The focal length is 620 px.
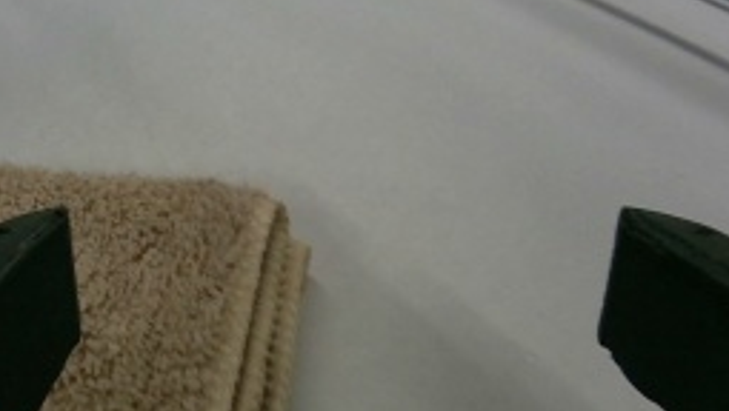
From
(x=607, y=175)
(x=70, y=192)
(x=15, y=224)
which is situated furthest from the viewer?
(x=607, y=175)

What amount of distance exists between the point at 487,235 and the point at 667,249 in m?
0.071

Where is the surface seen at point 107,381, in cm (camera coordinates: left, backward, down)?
(5.2, -12.0, 3.5)

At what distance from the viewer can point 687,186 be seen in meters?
0.159

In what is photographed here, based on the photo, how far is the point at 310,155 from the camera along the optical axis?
0.168 meters

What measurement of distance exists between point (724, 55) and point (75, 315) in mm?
175

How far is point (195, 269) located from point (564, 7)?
13.4 cm

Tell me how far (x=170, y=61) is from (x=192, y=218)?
0.076 m

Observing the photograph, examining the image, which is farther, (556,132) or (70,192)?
(556,132)

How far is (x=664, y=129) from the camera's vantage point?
0.551ft

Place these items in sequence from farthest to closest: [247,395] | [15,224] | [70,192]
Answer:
[70,192] → [247,395] → [15,224]

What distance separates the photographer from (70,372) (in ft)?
0.397

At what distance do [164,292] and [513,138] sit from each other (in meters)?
0.097

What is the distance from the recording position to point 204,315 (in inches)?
4.87

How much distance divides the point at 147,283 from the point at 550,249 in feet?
0.303

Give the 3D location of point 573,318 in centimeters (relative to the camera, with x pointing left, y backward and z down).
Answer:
(-4.5, -14.4, 2.5)

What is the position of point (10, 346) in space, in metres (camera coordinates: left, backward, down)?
(0.041, -0.067, 0.016)

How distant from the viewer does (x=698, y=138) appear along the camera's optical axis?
0.166 metres

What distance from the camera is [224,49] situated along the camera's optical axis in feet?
0.621

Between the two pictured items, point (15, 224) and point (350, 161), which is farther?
point (350, 161)

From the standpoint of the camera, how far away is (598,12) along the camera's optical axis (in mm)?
189

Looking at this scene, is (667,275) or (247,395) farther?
(247,395)

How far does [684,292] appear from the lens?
0.269ft
